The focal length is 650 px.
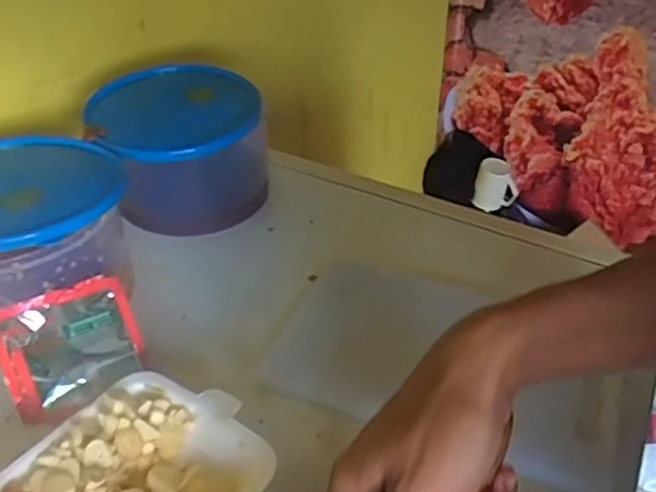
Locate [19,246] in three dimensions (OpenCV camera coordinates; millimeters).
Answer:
(-197, 0, 428)

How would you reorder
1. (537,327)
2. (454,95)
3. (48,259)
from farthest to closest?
(454,95) → (48,259) → (537,327)

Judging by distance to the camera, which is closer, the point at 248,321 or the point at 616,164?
the point at 248,321

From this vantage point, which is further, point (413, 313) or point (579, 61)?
point (579, 61)

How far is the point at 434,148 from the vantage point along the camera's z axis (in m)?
1.586

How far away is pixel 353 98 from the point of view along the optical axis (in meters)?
1.317

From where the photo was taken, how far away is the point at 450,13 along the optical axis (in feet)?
4.864

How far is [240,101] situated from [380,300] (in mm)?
214

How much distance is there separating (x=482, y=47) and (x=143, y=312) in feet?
4.058

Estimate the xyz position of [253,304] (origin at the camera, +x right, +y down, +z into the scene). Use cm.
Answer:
(-6.0, 4.7, 53.0)

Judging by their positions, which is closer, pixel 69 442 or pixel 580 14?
pixel 69 442

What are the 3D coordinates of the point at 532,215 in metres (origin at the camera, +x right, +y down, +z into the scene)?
(0.533, -0.080, 1.670)

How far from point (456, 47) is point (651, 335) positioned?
1.313 meters

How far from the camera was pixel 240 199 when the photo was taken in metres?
0.570

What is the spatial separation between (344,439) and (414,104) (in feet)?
3.654

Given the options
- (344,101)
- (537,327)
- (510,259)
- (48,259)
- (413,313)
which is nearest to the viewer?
(537,327)

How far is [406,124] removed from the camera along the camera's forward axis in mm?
1458

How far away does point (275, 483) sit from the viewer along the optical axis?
16.23 inches

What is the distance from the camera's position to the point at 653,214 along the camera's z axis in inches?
60.38

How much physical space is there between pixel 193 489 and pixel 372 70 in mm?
1046

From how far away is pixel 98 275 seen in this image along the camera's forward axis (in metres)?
0.460

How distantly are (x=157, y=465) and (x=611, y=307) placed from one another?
275 mm

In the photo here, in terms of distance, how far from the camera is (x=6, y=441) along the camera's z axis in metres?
0.424
